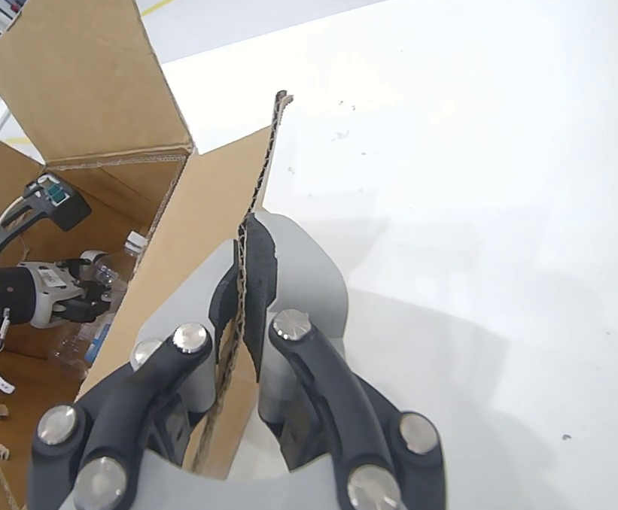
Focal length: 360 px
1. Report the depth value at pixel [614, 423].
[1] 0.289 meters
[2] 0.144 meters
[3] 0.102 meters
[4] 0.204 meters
4
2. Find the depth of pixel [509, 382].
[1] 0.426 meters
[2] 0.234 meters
2
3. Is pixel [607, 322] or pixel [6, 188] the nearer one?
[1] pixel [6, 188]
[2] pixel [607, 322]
2
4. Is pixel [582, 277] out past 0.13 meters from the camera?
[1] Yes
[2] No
1
